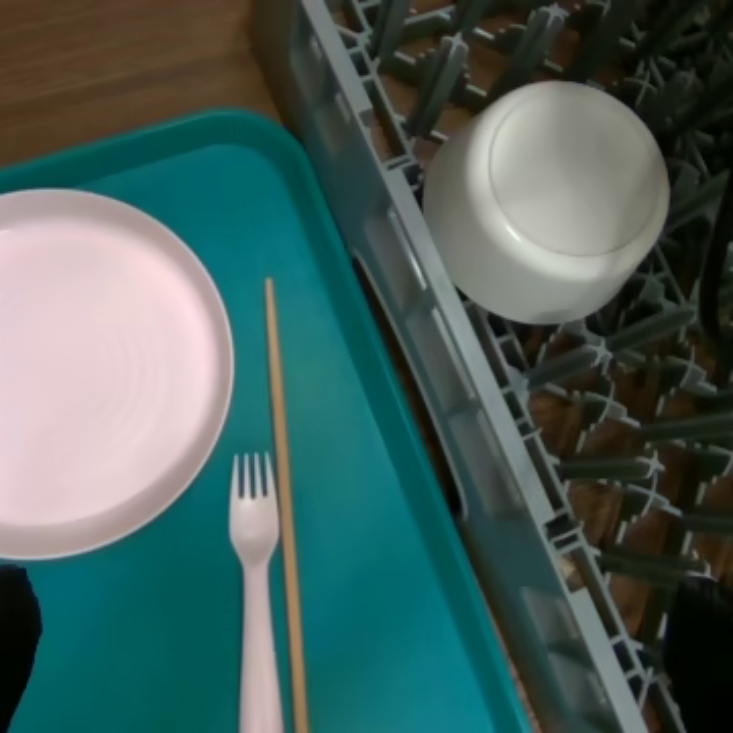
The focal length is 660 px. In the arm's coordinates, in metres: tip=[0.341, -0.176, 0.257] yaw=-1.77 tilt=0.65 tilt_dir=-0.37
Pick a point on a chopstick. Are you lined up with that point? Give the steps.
Chopstick: at (286, 489)
Going straight down, the gripper lands at: (287, 523)
Error right in the image ~ -0.001 m
Error up in the image ~ 0.017 m
Image right, in the arm's axes = (cos(yaw), sin(yaw)) = (cos(-1.77), sin(-1.77)) = (-0.198, -0.980)
Image up, in the arm's axes = (-sin(yaw), cos(yaw)) = (0.980, -0.198)
Move = error right * image right + error up * image up = -0.001 * (-0.198, -0.980) + 0.017 * (0.980, -0.198) = (0.017, -0.002) m
Goal = tip + move = (0.341, -0.176) + (0.017, -0.002) = (0.358, -0.178) m
Distance to move = sqrt(0.017**2 + (-0.002)**2) = 0.017 m
Lined up (within 0.02 m)? 0.017 < 0.02, so yes
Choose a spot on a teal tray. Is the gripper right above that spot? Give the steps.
Teal tray: at (108, 632)
Going straight down, the gripper lands at: (287, 523)
Error right in the image ~ -0.087 m
Error up in the image ~ -0.054 m
Image right, in the arm's axes = (cos(yaw), sin(yaw)) = (cos(-1.77), sin(-1.77)) = (-0.198, -0.980)
Image up, in the arm's axes = (-sin(yaw), cos(yaw)) = (0.980, -0.198)
Move = error right * image right + error up * image up = -0.087 * (-0.198, -0.980) + (-0.054) * (0.980, -0.198) = (-0.036, 0.096) m
Goal = tip + move = (0.341, -0.176) + (-0.036, 0.096) = (0.305, -0.080) m
Distance to move = sqrt((-0.036)**2 + 0.096**2) = 0.103 m
Lined up (within 0.02 m)? 0.103 >= 0.02, so no
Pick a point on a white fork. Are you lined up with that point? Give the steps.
White fork: at (255, 591)
Going straight down, the gripper lands at: (287, 523)
Error right in the image ~ -0.016 m
Error up in the image ~ -0.033 m
Image right, in the arm's axes = (cos(yaw), sin(yaw)) = (cos(-1.77), sin(-1.77)) = (-0.198, -0.980)
Image up, in the arm's axes = (-sin(yaw), cos(yaw)) = (0.980, -0.198)
Move = error right * image right + error up * image up = -0.016 * (-0.198, -0.980) + (-0.033) * (0.980, -0.198) = (-0.029, 0.022) m
Goal = tip + move = (0.341, -0.176) + (-0.029, 0.022) = (0.312, -0.154) m
Distance to move = sqrt((-0.029)**2 + 0.022**2) = 0.036 m
Lined up (within 0.02 m)? 0.036 >= 0.02, so no
